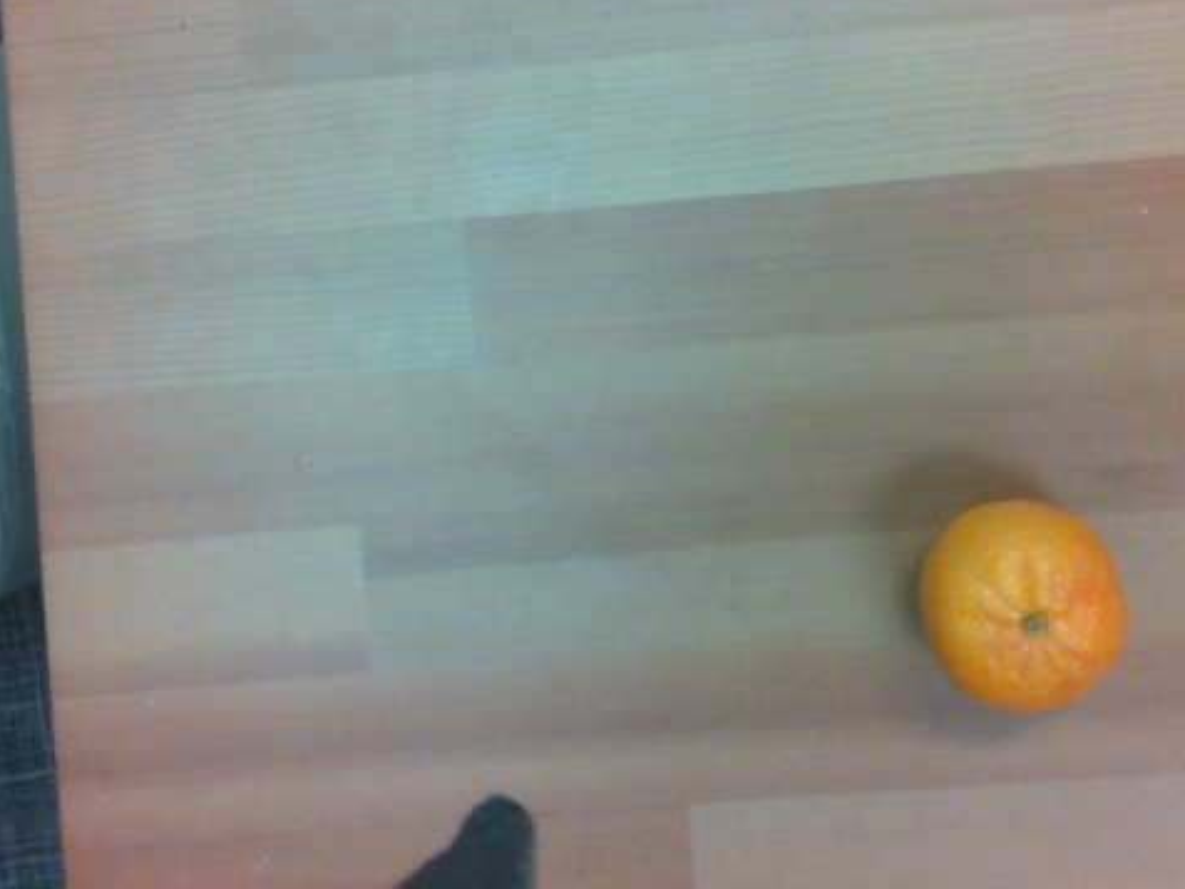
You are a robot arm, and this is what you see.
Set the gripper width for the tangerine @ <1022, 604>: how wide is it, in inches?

2.0 inches

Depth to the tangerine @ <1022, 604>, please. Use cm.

37.6 centimeters

